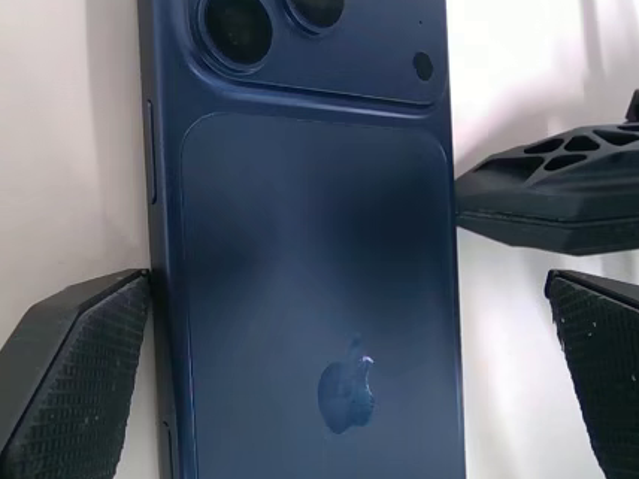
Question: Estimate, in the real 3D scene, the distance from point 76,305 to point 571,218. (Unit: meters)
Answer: Estimated: 0.114 m.

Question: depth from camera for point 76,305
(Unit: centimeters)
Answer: Looks like 7.5 cm.

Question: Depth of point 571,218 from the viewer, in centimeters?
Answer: It's roughly 14.1 cm from the lens.

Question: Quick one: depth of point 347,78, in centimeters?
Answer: The camera is 11.8 cm from point 347,78.

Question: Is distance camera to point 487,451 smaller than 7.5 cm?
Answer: no

